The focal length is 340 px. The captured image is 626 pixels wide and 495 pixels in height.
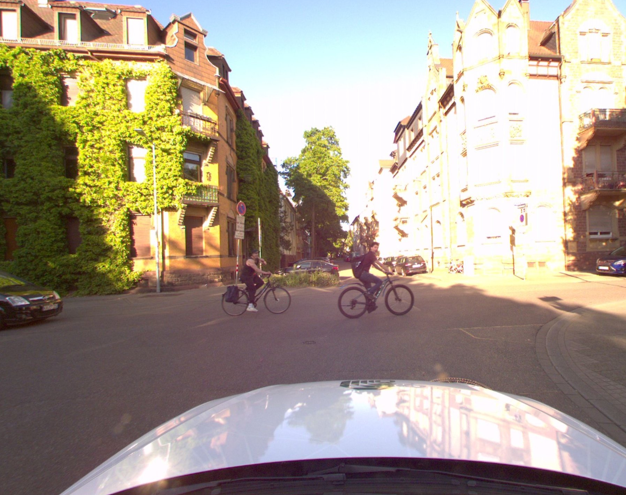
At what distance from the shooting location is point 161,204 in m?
17.6

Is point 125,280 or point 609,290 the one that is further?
point 125,280

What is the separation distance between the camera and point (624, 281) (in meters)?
12.4

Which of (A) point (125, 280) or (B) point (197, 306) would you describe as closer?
(B) point (197, 306)

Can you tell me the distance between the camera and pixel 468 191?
19.4m

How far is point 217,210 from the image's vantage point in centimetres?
1941

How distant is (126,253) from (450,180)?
20071mm

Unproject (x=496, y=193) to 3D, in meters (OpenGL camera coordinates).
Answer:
(10.55, 3.03, -17.92)

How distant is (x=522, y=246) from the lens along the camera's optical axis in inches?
694

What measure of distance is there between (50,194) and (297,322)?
1555cm

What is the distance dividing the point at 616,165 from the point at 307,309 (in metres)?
20.8

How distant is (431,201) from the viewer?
88.3ft

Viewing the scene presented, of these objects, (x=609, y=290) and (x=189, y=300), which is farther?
(x=189, y=300)

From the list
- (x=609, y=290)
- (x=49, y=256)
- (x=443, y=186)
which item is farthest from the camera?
(x=443, y=186)

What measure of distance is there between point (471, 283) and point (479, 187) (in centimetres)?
654

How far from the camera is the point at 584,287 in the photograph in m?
10.8

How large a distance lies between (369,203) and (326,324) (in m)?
61.9

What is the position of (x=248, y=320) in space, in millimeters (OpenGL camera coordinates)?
(-1465, -1735, -8464)

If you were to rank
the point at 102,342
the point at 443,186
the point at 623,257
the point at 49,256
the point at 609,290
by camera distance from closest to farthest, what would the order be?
1. the point at 102,342
2. the point at 609,290
3. the point at 623,257
4. the point at 49,256
5. the point at 443,186

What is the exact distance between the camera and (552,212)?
703 inches

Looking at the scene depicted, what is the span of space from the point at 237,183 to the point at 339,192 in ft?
56.9

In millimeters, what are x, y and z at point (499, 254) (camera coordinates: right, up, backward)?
(10838, -380, -18130)

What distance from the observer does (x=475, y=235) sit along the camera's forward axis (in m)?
19.2
